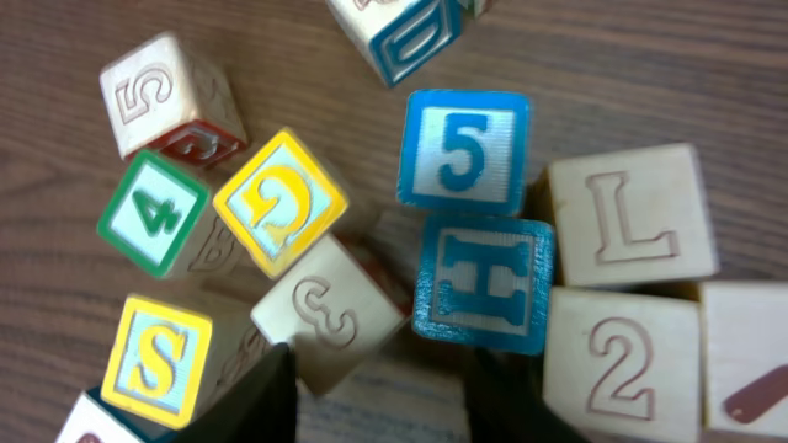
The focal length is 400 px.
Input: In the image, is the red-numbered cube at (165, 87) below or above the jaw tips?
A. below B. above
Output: B
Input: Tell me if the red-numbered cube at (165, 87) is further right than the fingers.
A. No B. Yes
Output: A
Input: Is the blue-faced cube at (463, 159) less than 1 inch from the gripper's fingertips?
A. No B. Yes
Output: A
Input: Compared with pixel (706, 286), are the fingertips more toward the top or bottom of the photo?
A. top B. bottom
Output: B
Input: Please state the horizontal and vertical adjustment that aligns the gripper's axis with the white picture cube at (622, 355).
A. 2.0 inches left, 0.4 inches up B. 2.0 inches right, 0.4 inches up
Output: B
